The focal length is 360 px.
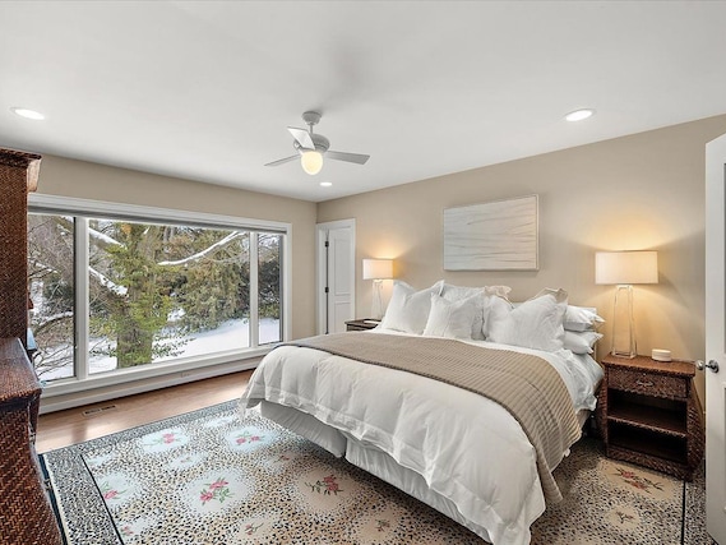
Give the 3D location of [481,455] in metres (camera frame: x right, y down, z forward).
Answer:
(0.51, 0.79, 1.59)

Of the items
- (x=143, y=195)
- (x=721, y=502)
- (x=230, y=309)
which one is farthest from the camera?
(x=230, y=309)

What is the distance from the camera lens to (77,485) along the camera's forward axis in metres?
2.20

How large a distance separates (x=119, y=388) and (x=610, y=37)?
16.2ft

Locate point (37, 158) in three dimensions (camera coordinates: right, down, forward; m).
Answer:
(-1.20, -0.42, 1.29)

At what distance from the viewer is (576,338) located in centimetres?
287

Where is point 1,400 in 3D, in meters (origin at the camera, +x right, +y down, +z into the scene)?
(-0.64, 0.23, 0.62)

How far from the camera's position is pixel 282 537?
5.96 ft

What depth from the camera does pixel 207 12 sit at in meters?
1.56

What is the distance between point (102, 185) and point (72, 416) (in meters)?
2.26

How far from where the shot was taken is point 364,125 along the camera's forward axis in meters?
2.77

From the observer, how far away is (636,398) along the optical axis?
115 inches

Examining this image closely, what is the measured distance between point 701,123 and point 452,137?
1767 millimetres

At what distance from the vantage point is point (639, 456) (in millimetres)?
2538

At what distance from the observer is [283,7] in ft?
5.05

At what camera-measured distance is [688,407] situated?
2414 mm

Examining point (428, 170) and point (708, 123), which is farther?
point (428, 170)

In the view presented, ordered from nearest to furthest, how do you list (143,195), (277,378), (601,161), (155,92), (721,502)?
1. (721,502)
2. (155,92)
3. (277,378)
4. (601,161)
5. (143,195)

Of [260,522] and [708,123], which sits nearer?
[260,522]

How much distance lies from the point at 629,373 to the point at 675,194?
1420 mm

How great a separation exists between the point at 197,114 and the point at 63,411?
3127 millimetres

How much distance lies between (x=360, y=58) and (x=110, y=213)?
3206mm
